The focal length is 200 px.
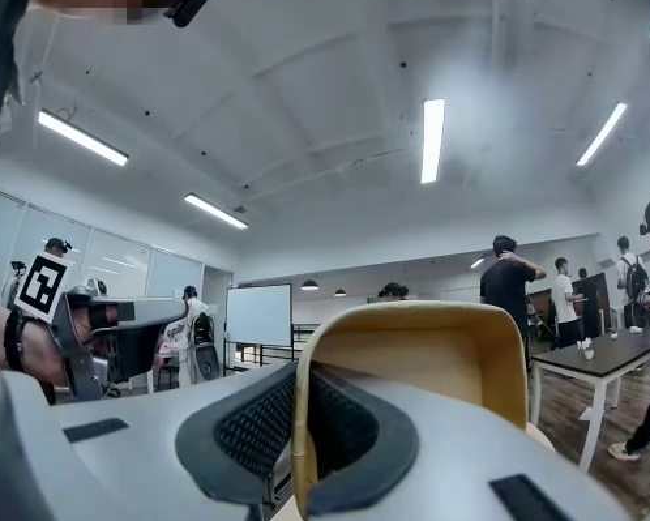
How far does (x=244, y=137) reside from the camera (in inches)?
104.69

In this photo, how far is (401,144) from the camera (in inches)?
112.53

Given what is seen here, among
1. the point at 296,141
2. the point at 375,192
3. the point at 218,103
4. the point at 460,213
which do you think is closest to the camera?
the point at 218,103

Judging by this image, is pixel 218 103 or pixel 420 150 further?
pixel 420 150

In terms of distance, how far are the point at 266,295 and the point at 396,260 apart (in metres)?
2.353

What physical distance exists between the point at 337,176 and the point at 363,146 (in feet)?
2.718

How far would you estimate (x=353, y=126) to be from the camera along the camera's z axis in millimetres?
2626

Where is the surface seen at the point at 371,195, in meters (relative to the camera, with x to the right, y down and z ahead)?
(0.986, -1.377, 4.066)

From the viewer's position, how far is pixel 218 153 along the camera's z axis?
283.1 cm

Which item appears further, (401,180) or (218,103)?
(401,180)

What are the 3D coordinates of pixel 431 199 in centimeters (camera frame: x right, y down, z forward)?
(210.3, -121.2, 363.4)

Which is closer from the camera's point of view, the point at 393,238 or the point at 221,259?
the point at 393,238

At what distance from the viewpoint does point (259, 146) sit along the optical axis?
9.424ft

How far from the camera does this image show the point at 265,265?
14.721ft

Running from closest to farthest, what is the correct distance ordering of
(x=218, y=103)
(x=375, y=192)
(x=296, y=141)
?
(x=218, y=103) → (x=296, y=141) → (x=375, y=192)

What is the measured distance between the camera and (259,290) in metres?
2.959

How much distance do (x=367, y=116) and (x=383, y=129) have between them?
1.132 feet

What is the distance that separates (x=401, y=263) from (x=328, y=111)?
2.755 m

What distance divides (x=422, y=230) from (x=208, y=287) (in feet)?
16.980

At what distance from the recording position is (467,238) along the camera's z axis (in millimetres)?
3221

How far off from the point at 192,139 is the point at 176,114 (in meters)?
0.490

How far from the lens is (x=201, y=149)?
2677mm

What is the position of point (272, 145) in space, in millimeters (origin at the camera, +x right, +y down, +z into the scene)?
(-820, -1871, 2884)
